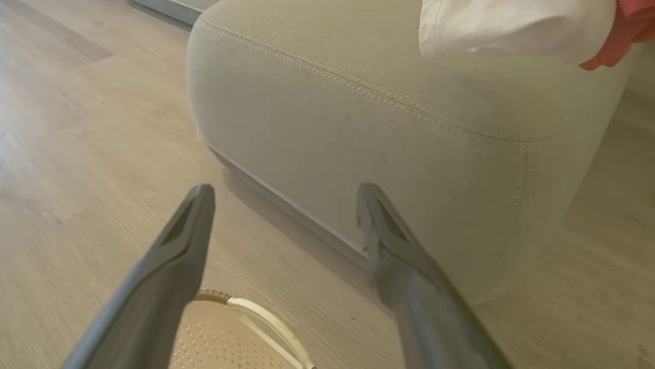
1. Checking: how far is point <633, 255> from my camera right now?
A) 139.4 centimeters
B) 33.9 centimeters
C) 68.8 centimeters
C
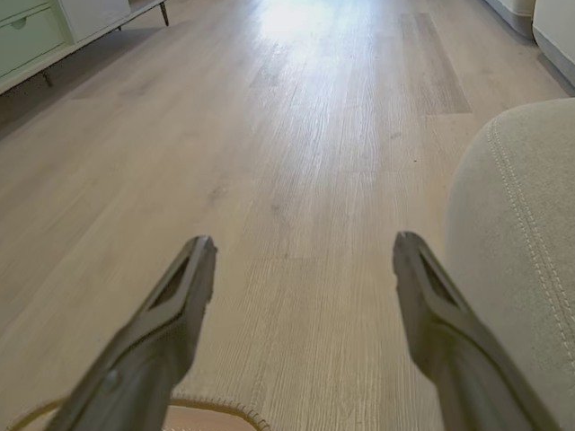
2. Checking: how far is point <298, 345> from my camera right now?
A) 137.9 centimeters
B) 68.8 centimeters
B
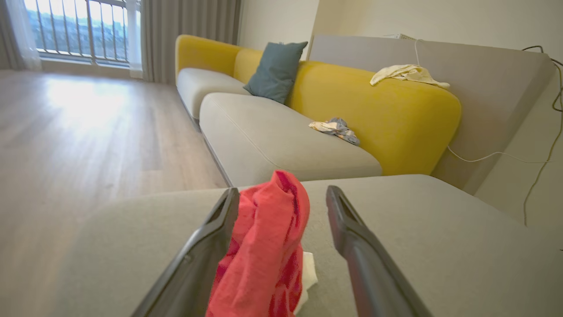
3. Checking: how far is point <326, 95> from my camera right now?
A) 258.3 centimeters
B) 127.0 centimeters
B
